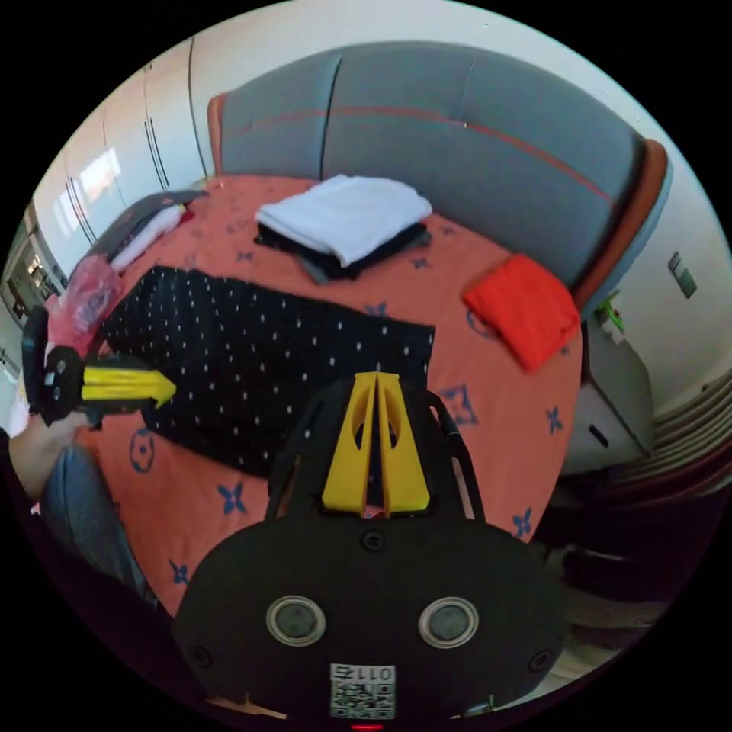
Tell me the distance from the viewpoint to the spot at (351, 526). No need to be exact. roughly 0.05m
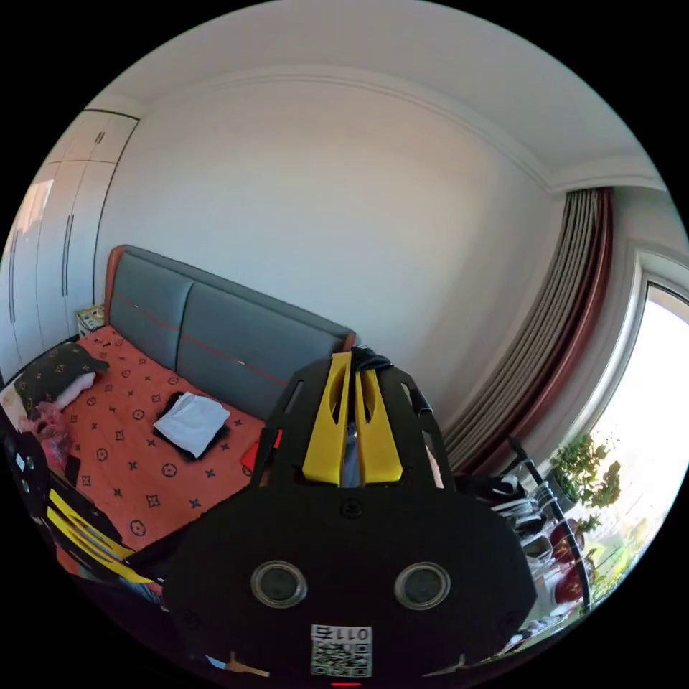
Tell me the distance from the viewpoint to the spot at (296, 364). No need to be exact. roughly 1.10m
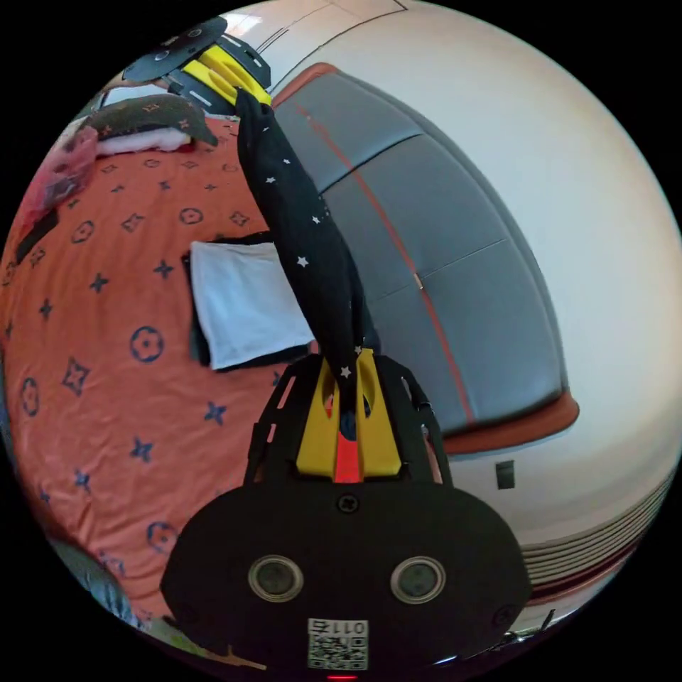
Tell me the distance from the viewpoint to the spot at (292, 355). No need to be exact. roughly 0.43m
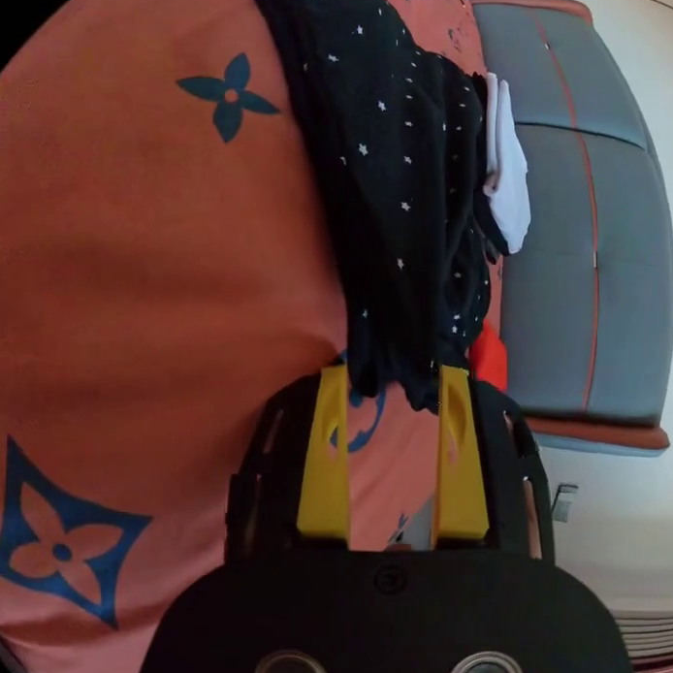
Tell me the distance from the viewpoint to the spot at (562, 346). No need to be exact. roughly 0.64m
